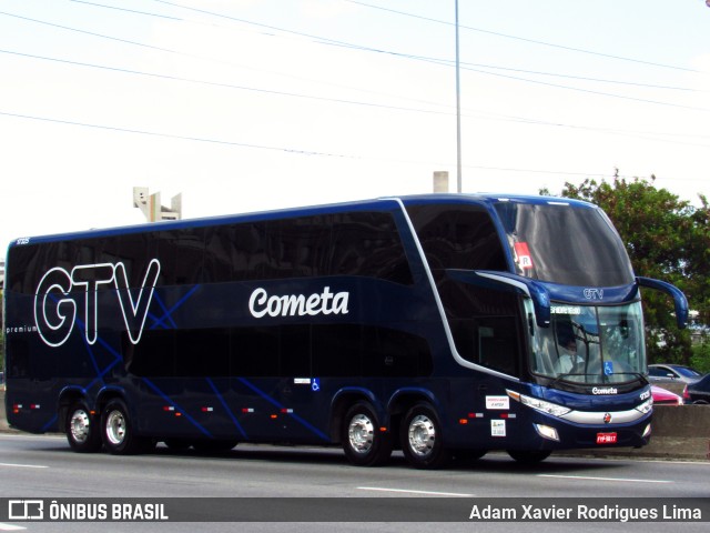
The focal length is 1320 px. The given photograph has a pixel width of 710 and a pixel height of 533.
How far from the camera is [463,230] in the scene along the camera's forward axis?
20.1 meters

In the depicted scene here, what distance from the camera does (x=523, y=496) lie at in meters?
15.2

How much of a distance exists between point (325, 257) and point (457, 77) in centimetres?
2047

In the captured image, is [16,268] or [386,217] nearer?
[386,217]

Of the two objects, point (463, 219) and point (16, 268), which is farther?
point (16, 268)

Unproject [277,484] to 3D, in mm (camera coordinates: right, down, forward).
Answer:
(-1031, 2915, 17688)

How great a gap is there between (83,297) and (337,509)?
13639 mm

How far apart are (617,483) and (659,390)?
13.6 meters

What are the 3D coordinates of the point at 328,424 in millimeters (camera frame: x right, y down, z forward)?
(-428, 2598, 21734)

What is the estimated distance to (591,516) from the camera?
13102 mm

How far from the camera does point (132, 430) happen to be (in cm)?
2539

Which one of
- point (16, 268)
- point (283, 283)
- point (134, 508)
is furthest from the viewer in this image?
point (16, 268)

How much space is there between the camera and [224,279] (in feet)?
77.7

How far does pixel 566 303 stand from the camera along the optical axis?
19.5 m

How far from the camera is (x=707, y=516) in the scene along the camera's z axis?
12.8m

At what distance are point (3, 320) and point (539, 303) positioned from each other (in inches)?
566

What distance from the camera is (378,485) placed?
17.1 meters

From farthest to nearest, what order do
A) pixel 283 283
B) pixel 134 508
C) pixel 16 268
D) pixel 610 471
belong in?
pixel 16 268 > pixel 283 283 > pixel 610 471 > pixel 134 508

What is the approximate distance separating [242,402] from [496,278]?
598cm

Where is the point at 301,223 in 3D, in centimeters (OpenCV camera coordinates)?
(-92, -73, 2255)

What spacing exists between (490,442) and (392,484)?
8.69 feet

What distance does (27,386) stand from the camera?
27547 millimetres
